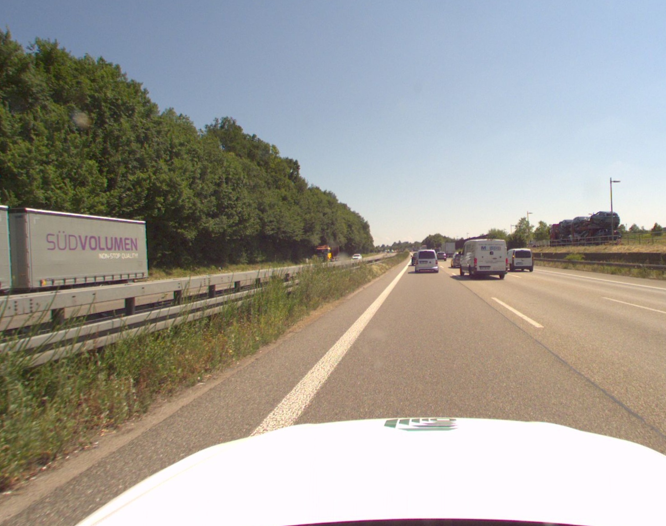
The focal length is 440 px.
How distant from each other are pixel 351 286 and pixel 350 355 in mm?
11844

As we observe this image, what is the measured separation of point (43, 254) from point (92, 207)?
1687 centimetres

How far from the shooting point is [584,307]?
1119cm

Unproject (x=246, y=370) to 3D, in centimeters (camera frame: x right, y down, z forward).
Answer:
(-109, 141, 627)

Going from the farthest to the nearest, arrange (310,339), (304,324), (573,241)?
(573,241)
(304,324)
(310,339)

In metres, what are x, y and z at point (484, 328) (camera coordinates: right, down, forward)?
(3.12, 1.33, 8.66)

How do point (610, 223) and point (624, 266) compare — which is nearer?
point (624, 266)

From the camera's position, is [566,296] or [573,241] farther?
[573,241]

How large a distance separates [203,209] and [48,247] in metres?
29.6

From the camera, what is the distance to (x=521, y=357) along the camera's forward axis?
6.15m

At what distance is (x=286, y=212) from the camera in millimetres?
81383

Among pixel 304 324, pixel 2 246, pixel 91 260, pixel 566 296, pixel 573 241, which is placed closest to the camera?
pixel 304 324

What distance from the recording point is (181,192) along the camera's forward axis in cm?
4494

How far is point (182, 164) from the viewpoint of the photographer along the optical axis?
50.5m

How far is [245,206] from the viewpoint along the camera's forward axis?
6398cm

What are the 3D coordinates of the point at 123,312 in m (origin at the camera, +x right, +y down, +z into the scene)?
(-3.31, 0.79, 8.06)

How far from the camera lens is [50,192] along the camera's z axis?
1379 inches

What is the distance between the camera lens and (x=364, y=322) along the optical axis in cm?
1000

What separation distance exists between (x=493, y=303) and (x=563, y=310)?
90.6 inches

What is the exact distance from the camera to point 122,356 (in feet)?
19.4

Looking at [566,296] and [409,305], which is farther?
[566,296]

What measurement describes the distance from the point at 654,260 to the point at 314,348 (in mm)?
30042

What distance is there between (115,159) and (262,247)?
3785cm
